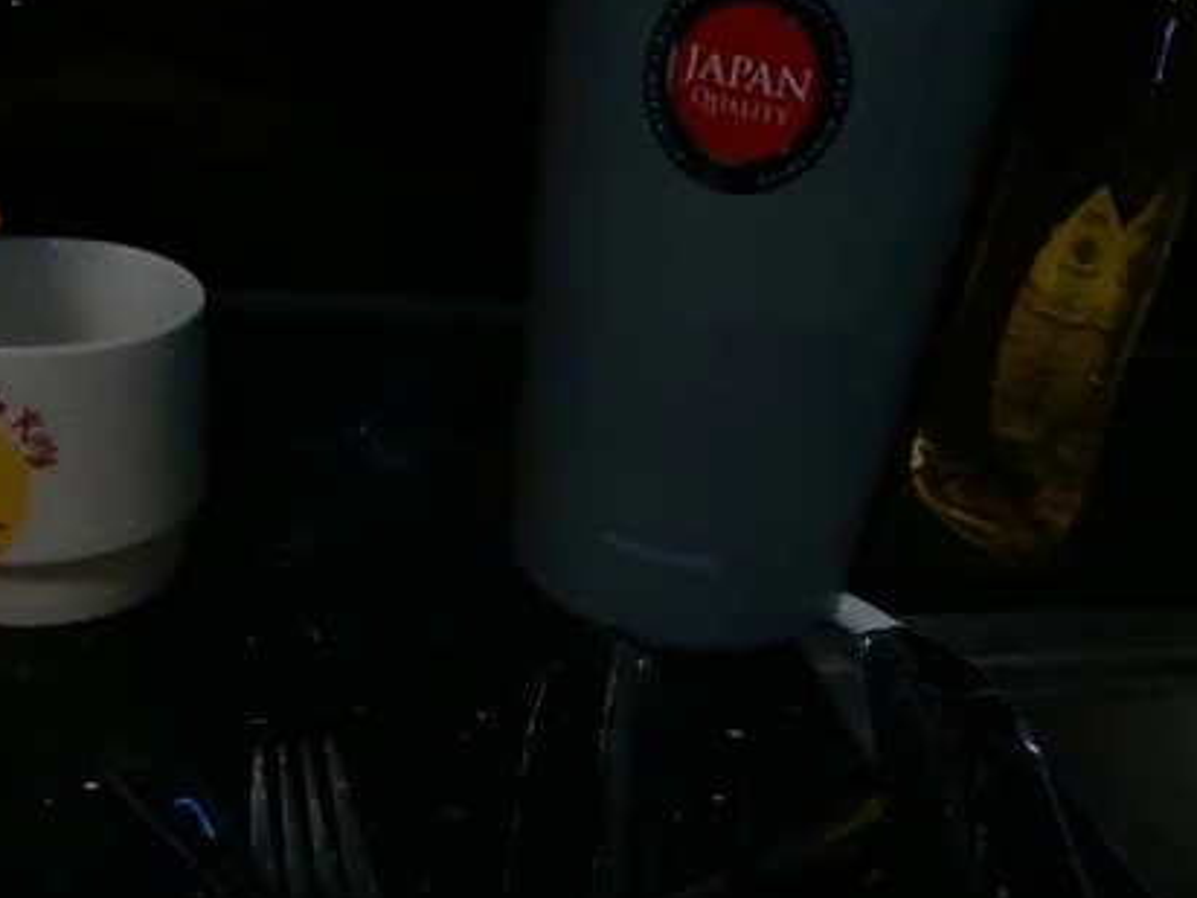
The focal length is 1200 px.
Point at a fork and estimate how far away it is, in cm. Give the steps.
Location: (309, 823)
Edges: (249, 855), (362, 826)
Apparent size = √((362 - 249)² + (855 - 826)²) = 117 px
Physical size ≈ 2.3 cm
Depth = focal length × physical size / apparent size = 1200 × 2.3 / 117 = 23.6 cm
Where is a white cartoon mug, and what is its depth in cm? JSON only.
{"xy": [18, 422], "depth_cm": 26.3}
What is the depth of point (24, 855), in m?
0.234
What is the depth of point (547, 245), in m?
0.298
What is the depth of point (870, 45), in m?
0.249
